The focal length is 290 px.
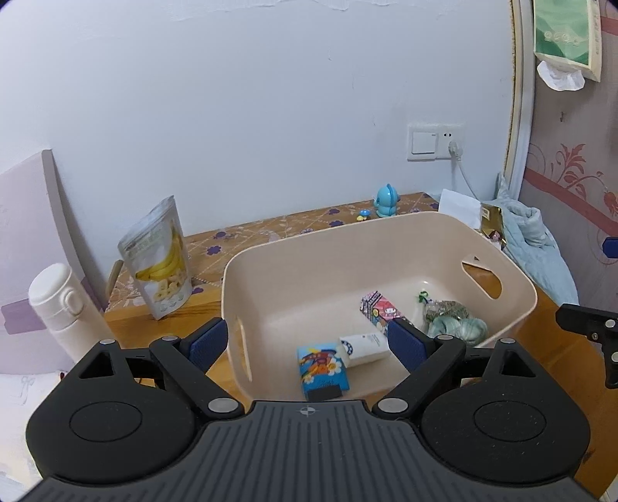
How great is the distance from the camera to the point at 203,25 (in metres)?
0.372

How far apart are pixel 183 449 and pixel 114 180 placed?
0.603 metres

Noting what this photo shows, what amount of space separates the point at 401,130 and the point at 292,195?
0.294 meters

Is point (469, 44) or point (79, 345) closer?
point (79, 345)

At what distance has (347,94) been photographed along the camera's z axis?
20.47 inches

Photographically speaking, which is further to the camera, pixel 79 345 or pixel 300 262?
pixel 300 262

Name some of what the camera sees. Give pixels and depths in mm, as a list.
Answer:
- blue figurine (388, 201): 564 mm
- dark bag (443, 309): 331 mm
- blue cartoon packet (322, 370): 287 mm
- beige plastic bin (386, 228): 359 mm
- white bottle (64, 309): 197 mm
- pink patterned box (381, 309): 351 mm

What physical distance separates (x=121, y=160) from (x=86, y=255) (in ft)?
0.837

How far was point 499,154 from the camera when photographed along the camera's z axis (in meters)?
0.701

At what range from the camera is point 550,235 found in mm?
578

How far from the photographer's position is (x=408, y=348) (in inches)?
4.52

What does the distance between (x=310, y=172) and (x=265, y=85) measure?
0.208 m

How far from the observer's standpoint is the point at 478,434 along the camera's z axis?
44mm

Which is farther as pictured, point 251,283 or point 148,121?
point 148,121

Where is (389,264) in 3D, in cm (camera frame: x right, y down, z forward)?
(11.2, 1.6, 38.8)

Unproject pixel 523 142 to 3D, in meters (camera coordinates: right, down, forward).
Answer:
(0.648, -0.333, 0.640)

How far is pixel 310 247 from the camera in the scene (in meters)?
0.344

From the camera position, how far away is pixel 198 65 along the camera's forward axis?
1.365 feet
